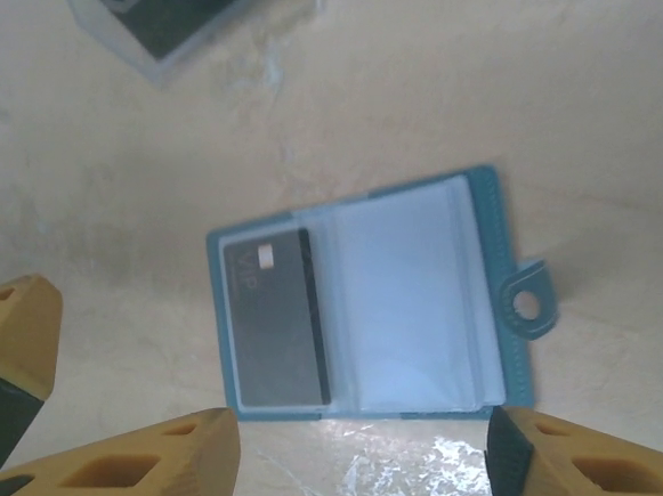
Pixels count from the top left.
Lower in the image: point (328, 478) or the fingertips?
Point (328, 478).
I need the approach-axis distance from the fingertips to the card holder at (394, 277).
10.8cm.
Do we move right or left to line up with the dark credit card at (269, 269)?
Left.
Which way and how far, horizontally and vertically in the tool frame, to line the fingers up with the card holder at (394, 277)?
1.2cm right, 2.2cm down.
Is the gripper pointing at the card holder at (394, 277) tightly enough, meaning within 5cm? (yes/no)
Yes.
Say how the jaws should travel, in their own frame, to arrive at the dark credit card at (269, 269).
5.0cm left, 3.2cm down, 13.5cm forward.
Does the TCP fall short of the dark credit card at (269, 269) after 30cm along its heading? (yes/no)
No.
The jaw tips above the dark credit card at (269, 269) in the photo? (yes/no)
No.
